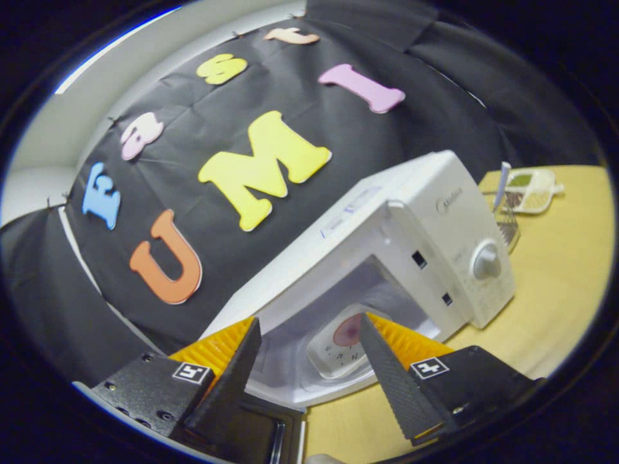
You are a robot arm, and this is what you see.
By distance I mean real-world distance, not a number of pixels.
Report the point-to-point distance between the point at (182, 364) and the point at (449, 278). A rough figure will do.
230 mm
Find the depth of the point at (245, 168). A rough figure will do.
615 mm
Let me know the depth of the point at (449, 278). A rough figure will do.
171 mm
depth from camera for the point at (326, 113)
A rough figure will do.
589 mm
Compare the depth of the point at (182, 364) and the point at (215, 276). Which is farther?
the point at (215, 276)
